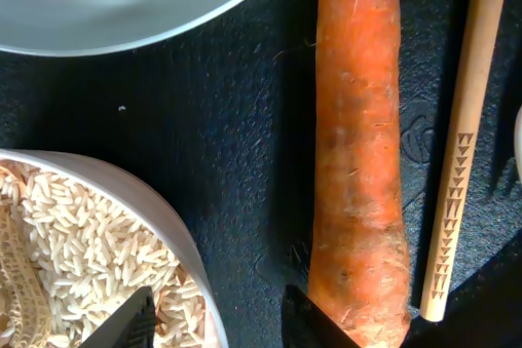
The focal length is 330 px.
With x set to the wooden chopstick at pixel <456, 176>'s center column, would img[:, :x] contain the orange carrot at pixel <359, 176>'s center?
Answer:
Yes
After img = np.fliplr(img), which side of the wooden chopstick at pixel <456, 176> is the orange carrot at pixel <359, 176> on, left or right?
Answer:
Right
